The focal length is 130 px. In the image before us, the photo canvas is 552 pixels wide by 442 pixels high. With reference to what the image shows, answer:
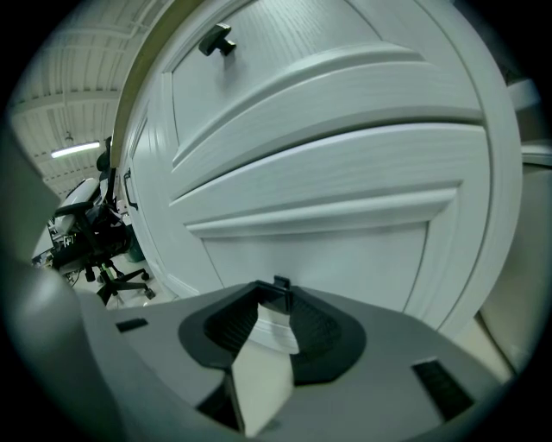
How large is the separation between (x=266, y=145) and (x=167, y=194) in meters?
0.16

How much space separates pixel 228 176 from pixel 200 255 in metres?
0.12

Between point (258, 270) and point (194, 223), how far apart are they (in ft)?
0.27

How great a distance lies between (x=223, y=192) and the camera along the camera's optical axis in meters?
0.09

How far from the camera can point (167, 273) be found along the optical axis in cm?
29.3

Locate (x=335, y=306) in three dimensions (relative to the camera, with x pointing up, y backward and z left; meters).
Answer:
(-0.050, -0.062, -0.034)

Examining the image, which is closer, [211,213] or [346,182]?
[346,182]

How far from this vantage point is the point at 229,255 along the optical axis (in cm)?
12.0

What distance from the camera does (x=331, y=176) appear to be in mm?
58

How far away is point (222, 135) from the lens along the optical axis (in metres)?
0.08

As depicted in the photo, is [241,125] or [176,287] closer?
[241,125]

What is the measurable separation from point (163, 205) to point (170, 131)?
0.347 feet

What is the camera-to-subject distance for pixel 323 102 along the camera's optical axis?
48mm

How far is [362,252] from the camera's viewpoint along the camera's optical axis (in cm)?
6.7

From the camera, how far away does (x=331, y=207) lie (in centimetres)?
6.3

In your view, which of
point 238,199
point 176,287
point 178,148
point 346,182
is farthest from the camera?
point 176,287

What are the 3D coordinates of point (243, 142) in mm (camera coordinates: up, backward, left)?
(47, -73, 20)

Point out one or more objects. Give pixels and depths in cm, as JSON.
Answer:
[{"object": "small black drawer knob", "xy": [281, 286], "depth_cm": 9.9}]
